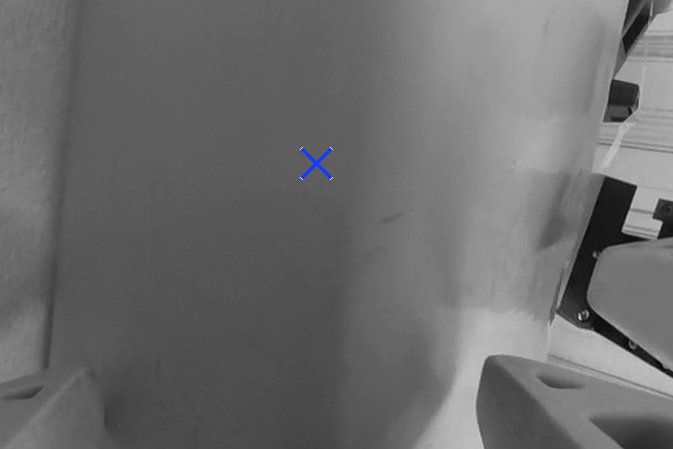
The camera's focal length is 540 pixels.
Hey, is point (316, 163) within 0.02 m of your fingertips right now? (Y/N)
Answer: N
